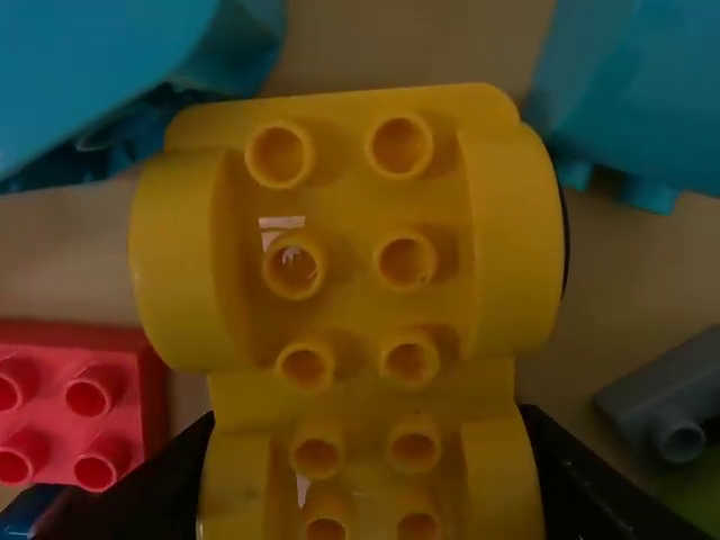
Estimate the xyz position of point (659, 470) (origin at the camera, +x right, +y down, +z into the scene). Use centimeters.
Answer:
(6.5, 4.4, 9.7)

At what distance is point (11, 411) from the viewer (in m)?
0.083

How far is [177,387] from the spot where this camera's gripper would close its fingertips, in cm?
4.3

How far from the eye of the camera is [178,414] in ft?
0.318

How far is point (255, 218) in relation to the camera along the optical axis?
2.41 inches

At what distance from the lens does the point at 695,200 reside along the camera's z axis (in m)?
0.083

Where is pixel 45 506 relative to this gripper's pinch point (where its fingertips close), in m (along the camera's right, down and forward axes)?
(-0.072, 0.017, 0.001)

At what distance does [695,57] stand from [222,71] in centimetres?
6.0

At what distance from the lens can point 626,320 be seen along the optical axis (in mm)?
90

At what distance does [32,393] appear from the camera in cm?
8.3

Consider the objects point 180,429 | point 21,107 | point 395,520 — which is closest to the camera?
point 21,107

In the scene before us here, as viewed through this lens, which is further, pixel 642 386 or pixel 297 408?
pixel 642 386

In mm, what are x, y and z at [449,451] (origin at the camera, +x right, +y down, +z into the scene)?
(13, 29, 70)

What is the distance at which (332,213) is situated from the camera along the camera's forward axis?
0.198ft

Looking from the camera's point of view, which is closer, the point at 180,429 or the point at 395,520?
the point at 395,520

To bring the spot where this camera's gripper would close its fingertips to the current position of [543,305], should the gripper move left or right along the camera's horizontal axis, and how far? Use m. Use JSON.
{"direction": "right", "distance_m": 0.022}

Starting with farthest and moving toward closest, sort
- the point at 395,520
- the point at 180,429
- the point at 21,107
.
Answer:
the point at 180,429 > the point at 395,520 > the point at 21,107

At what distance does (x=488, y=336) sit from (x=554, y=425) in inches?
1.22

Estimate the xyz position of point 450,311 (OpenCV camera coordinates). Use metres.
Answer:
(0.012, 0.005, 0.063)

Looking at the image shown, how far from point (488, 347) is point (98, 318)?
7.8cm

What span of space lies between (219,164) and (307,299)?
0.072 ft

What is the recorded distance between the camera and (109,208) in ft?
0.276

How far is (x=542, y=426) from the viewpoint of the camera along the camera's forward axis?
7.7 cm

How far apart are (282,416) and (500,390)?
0.034 metres
